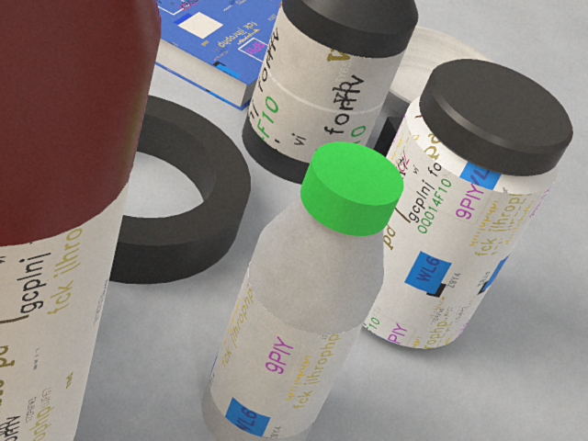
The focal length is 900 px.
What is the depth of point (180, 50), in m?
0.510
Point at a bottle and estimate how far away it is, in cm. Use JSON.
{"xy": [303, 299], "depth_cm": 28.6}
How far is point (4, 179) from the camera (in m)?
0.171
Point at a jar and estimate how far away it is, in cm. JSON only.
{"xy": [463, 195], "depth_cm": 34.6}
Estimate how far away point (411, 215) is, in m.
0.362
